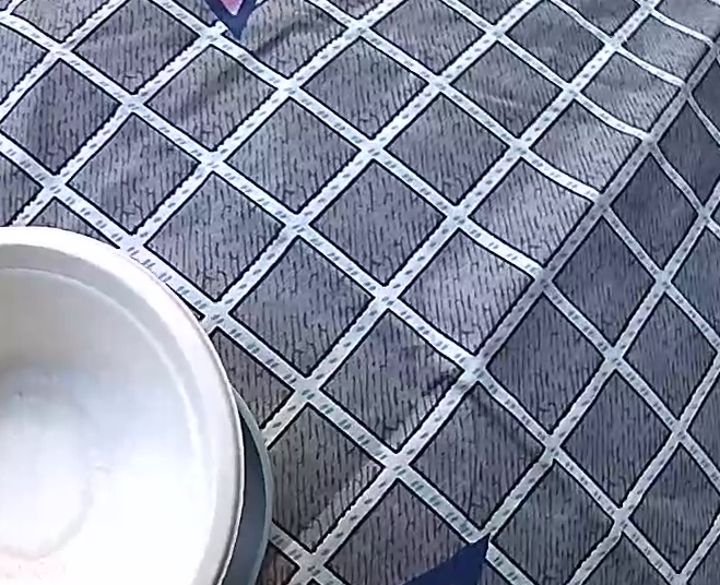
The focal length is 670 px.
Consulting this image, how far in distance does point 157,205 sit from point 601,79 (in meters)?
0.190

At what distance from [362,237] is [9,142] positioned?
0.435ft

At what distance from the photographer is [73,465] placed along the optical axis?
17.3cm

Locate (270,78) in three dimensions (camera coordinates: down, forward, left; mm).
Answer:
(-83, 247, 31)

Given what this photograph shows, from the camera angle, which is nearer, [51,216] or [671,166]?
[51,216]

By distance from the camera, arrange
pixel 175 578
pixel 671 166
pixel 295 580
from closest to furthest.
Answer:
pixel 175 578 < pixel 295 580 < pixel 671 166

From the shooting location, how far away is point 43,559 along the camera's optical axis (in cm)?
16.1

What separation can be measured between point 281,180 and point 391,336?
0.219 ft

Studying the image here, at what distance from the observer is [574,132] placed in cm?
26.0

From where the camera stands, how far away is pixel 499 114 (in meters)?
0.258

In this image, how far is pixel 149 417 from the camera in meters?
0.168

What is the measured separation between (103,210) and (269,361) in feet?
0.262

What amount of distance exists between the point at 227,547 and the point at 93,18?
208mm

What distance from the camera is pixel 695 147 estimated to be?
26.5 centimetres

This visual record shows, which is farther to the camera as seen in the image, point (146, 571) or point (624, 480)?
point (624, 480)

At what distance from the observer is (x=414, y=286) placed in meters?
0.233

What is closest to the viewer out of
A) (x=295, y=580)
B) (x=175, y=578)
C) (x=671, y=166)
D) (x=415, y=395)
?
(x=175, y=578)

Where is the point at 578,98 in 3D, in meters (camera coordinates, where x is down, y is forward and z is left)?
(-0.085, 0.266, -0.091)

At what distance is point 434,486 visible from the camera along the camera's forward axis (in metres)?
0.211

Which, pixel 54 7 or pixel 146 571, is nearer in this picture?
pixel 146 571

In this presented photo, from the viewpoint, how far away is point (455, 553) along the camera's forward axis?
8.12 inches

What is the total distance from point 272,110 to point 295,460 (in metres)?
0.127

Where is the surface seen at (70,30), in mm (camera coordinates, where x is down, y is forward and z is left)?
(-110, 236, 105)
